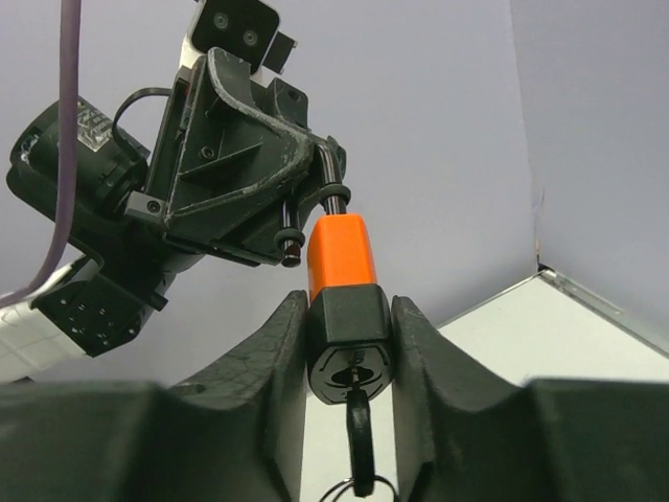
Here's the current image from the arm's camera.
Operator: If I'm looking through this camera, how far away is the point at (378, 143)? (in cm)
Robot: About 74.9 centimeters.
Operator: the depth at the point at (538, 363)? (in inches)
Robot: Close to 29.5 inches.
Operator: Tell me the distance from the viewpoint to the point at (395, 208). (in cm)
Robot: It's 80.9 centimeters away.
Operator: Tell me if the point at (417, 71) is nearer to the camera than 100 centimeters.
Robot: yes
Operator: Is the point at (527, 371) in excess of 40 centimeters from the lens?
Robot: yes
